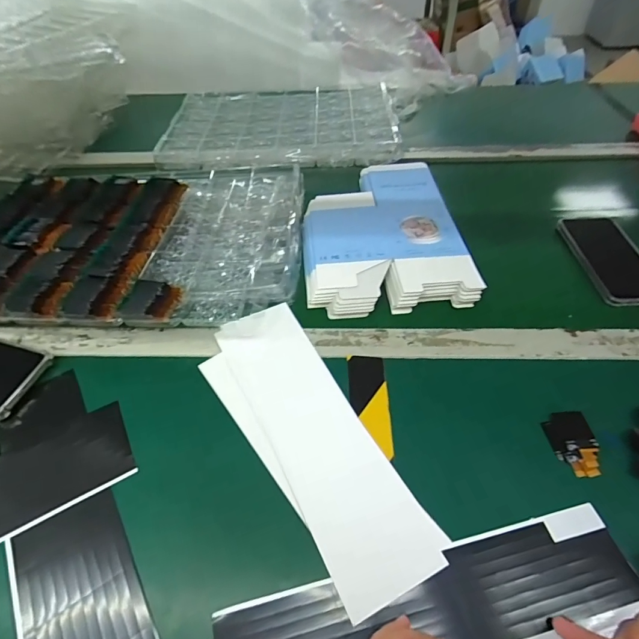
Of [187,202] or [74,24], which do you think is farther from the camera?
[74,24]

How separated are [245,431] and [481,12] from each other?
9.032 feet

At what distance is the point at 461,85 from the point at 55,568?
1.118 metres

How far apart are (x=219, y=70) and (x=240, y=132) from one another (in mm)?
281

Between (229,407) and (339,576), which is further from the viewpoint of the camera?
(229,407)

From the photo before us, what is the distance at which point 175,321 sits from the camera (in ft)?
1.473

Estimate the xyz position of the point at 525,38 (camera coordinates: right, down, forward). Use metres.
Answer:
(0.978, -1.334, 1.874)

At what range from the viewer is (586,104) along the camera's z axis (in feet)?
2.975

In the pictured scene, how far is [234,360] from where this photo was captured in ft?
1.432

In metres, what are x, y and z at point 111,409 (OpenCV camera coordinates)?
(-0.213, 0.092, 0.403)

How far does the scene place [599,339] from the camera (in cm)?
44.5

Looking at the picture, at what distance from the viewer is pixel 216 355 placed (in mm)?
441

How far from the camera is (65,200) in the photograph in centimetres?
60.5

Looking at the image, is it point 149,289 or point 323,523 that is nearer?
point 323,523

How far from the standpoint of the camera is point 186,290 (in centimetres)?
48.4

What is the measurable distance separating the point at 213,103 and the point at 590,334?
0.839m

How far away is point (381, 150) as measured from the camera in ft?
2.315

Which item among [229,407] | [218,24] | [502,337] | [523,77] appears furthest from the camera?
[523,77]

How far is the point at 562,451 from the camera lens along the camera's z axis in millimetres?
363

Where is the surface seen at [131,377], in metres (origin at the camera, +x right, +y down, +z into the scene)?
(-0.208, 0.064, 0.436)

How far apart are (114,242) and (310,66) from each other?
675 millimetres

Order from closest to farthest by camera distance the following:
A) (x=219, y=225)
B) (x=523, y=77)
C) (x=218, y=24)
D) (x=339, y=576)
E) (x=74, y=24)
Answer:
(x=339, y=576) → (x=219, y=225) → (x=74, y=24) → (x=218, y=24) → (x=523, y=77)

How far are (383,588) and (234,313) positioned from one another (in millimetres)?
294
